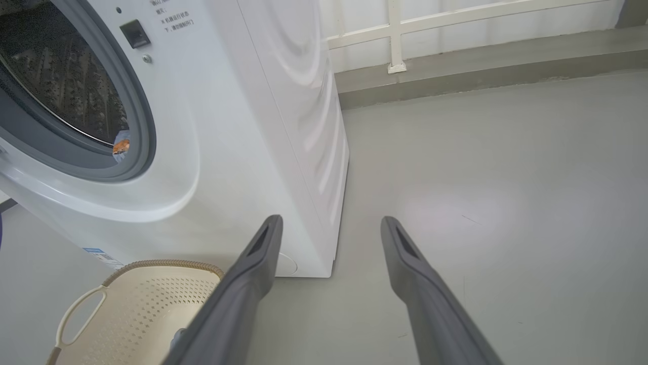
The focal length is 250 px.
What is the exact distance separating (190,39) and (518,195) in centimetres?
61.5

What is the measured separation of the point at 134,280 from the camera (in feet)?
1.53

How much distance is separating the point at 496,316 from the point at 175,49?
1.713 ft

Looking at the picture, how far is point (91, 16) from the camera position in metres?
0.22

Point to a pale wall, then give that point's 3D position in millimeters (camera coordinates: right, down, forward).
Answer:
(505,35), at (705, -558, 919)

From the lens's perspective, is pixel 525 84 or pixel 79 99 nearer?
pixel 79 99

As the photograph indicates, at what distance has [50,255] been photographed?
78.8 cm

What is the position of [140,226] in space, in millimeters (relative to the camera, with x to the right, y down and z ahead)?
(-324, 83, 430)

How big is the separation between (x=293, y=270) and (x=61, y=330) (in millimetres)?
382

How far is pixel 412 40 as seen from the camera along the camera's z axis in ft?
3.18

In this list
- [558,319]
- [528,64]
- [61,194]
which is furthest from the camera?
[528,64]

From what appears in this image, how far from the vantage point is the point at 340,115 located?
656 mm

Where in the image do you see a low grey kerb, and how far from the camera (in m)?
(481, 66), 0.838 m

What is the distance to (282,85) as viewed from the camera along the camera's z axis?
0.31 meters

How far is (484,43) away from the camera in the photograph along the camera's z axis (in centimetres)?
94.7

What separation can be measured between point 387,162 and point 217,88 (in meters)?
0.54

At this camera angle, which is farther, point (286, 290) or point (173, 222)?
point (286, 290)

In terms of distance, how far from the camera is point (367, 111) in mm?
948

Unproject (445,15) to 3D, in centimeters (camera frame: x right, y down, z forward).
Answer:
(42.1, -56.7, 83.1)
